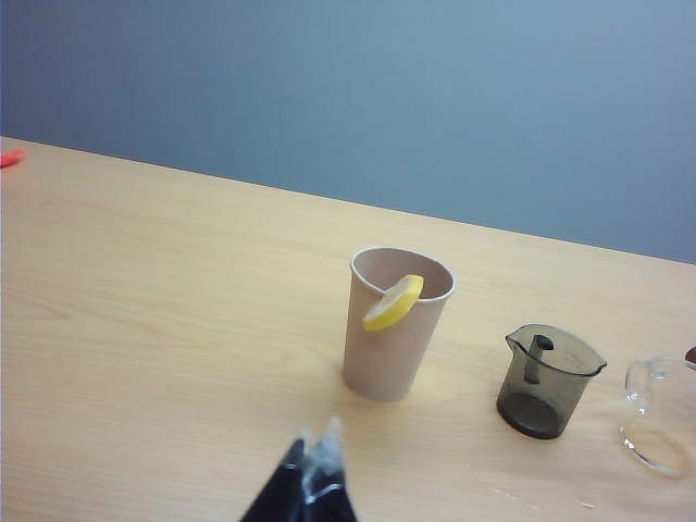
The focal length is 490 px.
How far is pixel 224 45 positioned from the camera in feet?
2.13

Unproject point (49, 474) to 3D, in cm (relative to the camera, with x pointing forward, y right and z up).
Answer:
(26.0, -16.2, -11.2)

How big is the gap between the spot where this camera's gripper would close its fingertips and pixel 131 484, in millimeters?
218

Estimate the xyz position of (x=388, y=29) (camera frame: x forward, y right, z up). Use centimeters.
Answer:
(63.0, 4.0, 29.6)

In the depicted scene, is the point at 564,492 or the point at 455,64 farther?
the point at 455,64

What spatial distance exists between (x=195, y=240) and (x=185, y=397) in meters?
0.24

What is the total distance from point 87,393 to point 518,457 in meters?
0.28

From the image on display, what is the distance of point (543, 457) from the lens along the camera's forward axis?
33.7 centimetres

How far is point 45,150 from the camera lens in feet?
2.26

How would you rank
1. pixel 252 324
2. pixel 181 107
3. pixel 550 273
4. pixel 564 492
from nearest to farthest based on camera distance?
1. pixel 564 492
2. pixel 252 324
3. pixel 550 273
4. pixel 181 107

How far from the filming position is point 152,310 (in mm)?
405

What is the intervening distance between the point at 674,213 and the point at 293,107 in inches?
22.31

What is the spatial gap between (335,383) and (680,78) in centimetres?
60.8

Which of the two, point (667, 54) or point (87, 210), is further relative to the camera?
point (667, 54)

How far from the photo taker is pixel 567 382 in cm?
32.5

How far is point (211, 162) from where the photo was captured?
2.353 ft

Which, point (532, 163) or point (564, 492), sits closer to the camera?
point (564, 492)

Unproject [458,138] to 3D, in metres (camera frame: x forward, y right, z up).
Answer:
(0.685, 0.140, 0.172)

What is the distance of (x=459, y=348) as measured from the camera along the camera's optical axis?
43.7 centimetres

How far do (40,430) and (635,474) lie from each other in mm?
379

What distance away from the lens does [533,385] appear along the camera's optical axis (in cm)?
33.6

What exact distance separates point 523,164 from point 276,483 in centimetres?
68.4

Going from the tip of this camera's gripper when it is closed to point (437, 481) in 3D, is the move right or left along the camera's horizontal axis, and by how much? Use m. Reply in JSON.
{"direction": "right", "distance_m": 0.058}

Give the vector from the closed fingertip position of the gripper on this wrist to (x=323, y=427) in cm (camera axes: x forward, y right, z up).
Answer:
(22.9, -1.3, -7.1)

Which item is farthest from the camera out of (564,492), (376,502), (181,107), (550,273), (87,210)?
(181,107)

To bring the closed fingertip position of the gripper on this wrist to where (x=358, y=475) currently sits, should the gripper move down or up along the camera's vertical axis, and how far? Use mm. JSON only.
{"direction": "down", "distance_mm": 90}

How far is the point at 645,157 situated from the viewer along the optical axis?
0.68m
